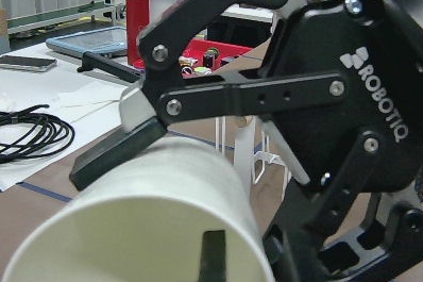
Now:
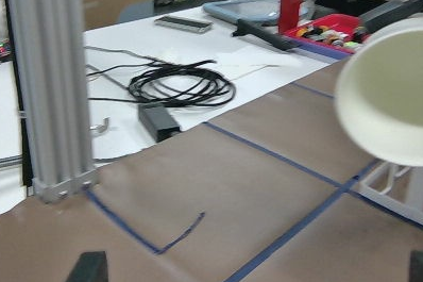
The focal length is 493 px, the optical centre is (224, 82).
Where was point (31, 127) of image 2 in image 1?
out of view
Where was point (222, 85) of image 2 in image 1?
[59, 130]
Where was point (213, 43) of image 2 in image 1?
[55, 82]
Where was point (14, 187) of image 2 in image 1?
out of view
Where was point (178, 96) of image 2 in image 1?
[3, 150]
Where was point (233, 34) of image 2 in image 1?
[78, 70]
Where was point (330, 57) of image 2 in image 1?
hidden
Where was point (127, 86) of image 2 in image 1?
out of view
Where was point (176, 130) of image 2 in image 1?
out of view
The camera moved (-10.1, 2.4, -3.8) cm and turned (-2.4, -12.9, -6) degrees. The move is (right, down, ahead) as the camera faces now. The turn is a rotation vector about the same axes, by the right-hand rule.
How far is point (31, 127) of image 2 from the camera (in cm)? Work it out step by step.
In image 1: out of view, so can't triangulate
Depth ≈ 51.0 cm
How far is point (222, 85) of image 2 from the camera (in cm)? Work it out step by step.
In image 1: (59, 130)
Lens distortion: small
With the camera's turn undone = (59, 130) rotated by (2.4, 12.9, 6) degrees = (173, 96)
Shift in x = 173 − 222 = -49 px
Pixels from centre = 173 − 224 = -51 px
Depth = (focal length × move right − pixels from centre × move ahead) / shift = (493 × (-10.1) − (-51) × (-3.8)) / (-49) = (-4979.3 − 193.8) / (-49) = -5173.1 / (-49) = 105.6 cm
